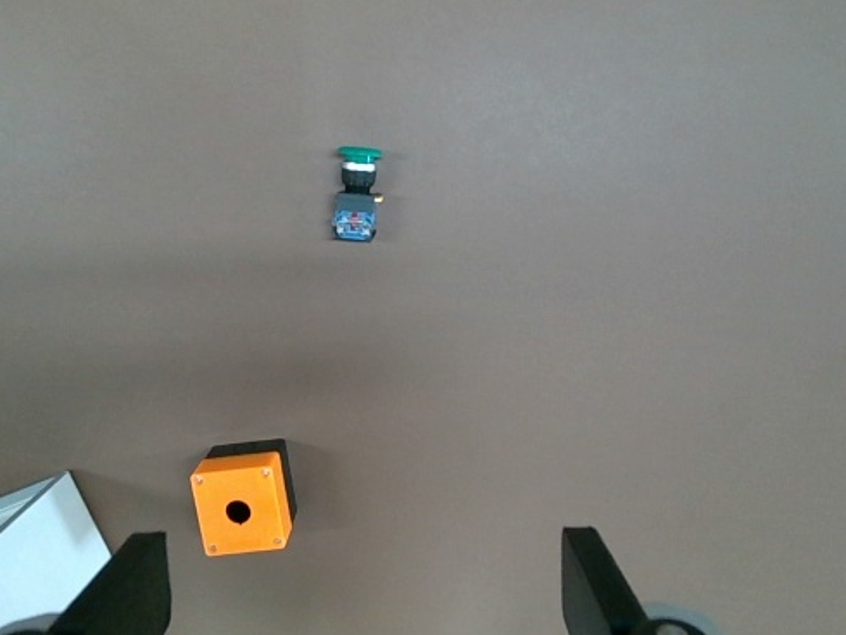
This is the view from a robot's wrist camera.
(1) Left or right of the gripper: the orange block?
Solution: left
